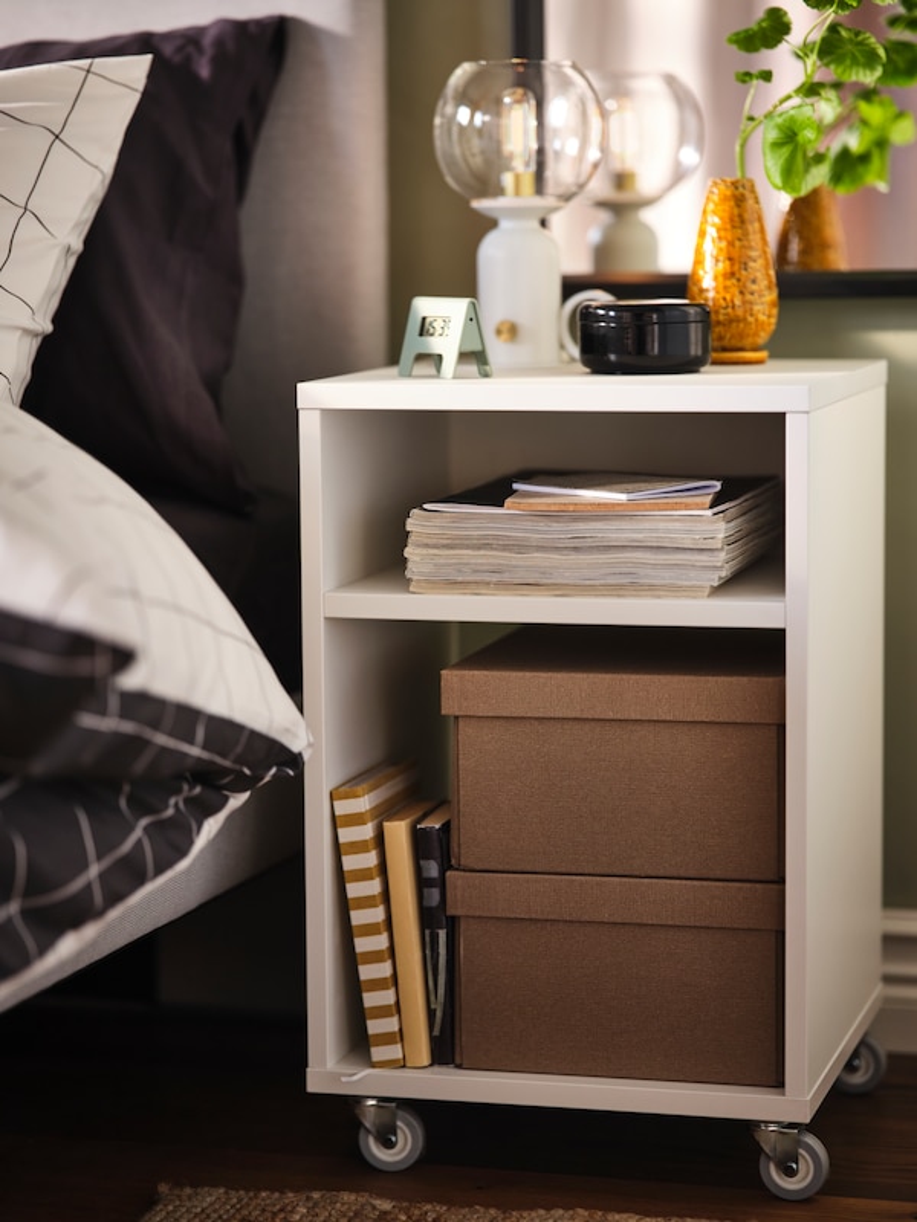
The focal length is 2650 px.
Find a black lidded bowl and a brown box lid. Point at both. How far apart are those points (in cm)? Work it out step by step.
Black lidded bowl: pixel (644, 336), depth ≈ 210.5 cm
Brown box lid: pixel (622, 674), depth ≈ 206.4 cm
Offset in the image plane ≈ 26.8 cm
Depth offset = 210.5 - 206.4 = 4.1 cm
Total distance = √(offset in the image plane² + depth offset²) = √(26.8² + 4.1²) = 27.1 cm
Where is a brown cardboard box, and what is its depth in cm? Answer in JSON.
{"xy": [619, 752], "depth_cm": 206.3}
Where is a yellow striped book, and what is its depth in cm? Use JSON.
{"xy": [372, 895], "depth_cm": 212.8}
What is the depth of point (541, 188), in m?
2.30
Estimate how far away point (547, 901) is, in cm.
209.0
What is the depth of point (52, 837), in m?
1.69
